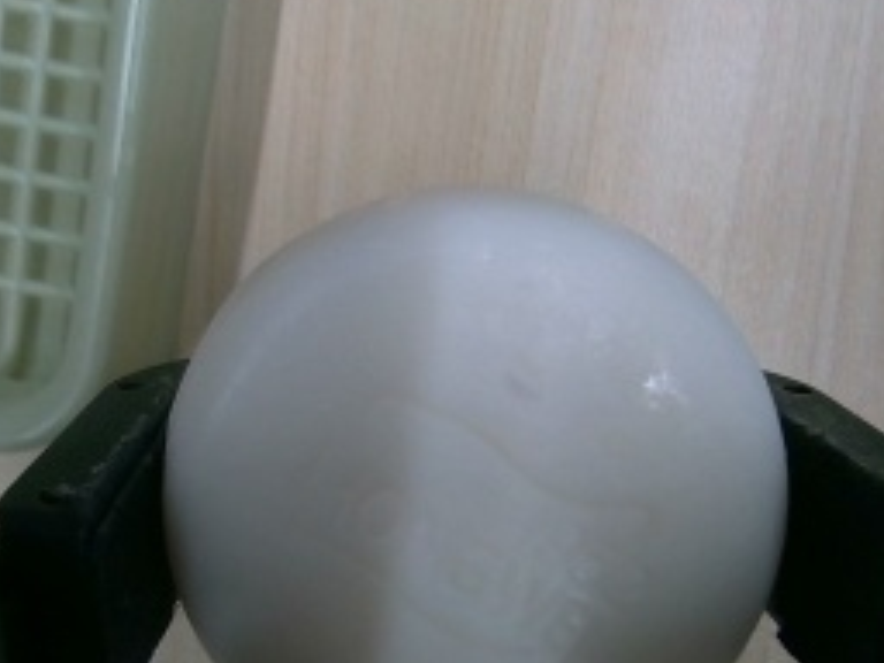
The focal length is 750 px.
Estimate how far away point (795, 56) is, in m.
0.14
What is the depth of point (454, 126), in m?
0.15
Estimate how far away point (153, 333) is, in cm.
13.9
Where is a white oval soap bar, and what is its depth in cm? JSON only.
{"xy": [474, 443], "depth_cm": 6.8}
